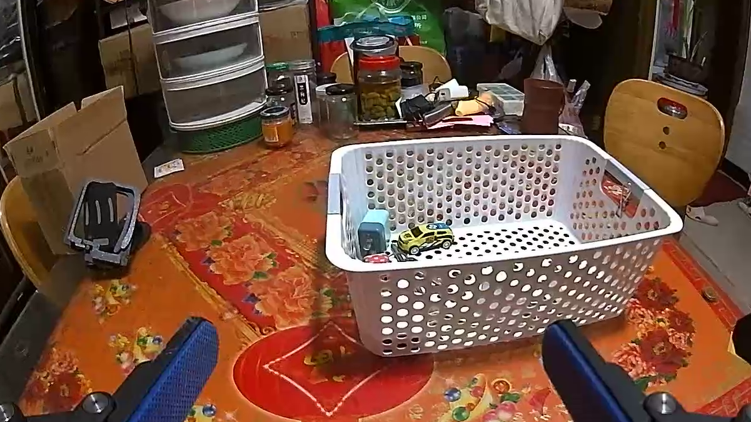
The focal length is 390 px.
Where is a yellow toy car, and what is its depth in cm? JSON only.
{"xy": [428, 236], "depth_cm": 43.4}
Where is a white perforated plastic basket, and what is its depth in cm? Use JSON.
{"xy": [559, 233], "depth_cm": 45.9}
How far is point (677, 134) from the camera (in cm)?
86.6
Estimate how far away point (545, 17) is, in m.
0.865
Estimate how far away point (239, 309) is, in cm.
38.7
